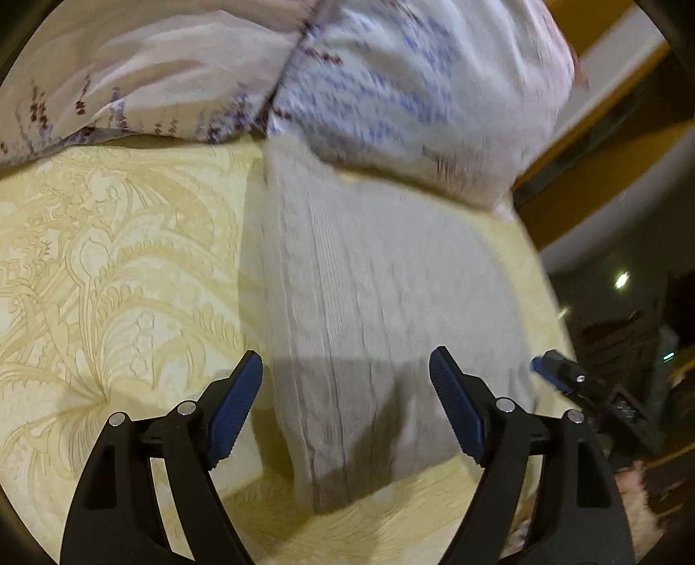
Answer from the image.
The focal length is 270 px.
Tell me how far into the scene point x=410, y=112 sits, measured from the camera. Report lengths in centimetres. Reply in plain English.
From the lens, point x=410, y=112 is about 20.6 cm away.
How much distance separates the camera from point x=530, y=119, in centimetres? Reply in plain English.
The camera sees point x=530, y=119 at a depth of 23.1 cm.
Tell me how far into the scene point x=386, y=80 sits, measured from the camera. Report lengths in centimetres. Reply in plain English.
The distance from the camera to point x=386, y=80 is 18.0 cm.
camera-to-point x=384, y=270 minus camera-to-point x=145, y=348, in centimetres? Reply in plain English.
The camera's distance to point x=384, y=270 is greater than its distance to point x=145, y=348 by 5.1 cm.
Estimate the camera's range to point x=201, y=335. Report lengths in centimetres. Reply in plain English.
The camera is separated from point x=201, y=335 by 13.1 cm.
